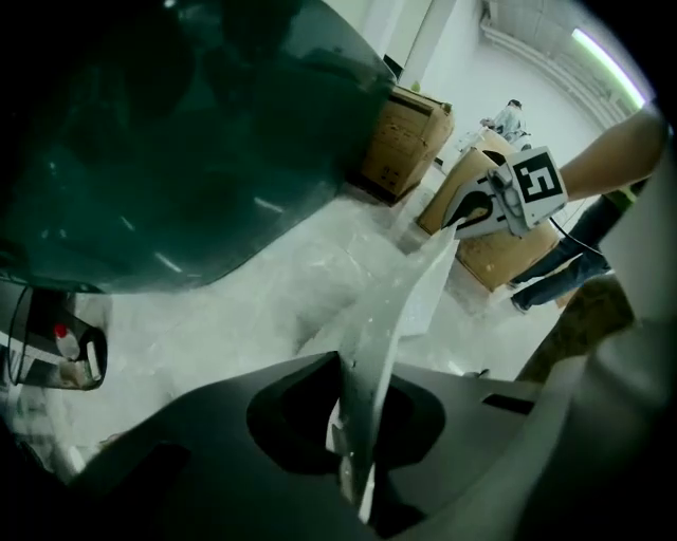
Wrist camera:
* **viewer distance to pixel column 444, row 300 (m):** 0.54
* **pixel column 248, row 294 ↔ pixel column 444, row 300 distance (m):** 0.67
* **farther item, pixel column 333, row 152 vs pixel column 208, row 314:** pixel column 333, row 152
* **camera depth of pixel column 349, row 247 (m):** 0.56
